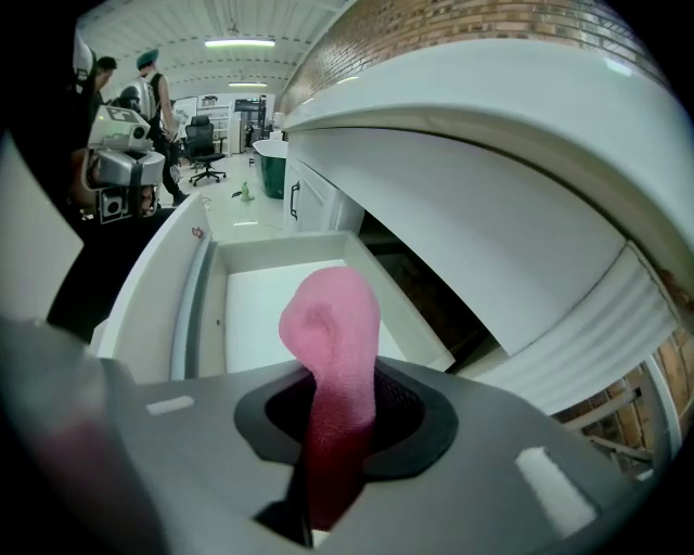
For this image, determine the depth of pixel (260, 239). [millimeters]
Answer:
222 millimeters.
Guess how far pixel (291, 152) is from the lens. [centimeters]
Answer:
56.7 centimeters.
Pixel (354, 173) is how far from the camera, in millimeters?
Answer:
199 millimeters.
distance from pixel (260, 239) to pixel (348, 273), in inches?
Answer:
7.1 inches.
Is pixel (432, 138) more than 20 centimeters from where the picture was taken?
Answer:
Nope.
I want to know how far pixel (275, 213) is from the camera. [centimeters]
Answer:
163.2 centimeters.
